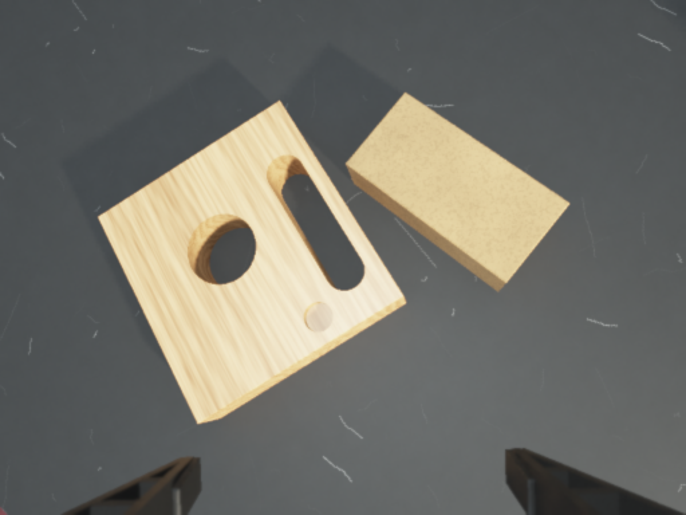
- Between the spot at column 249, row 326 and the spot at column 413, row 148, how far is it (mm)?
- 147 mm.
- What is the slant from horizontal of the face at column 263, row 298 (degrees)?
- 0°.
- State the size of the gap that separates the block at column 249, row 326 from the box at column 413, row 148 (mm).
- 14 mm.
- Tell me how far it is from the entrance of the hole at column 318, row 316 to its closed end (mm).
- 7 mm.
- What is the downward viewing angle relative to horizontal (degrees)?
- 75°.
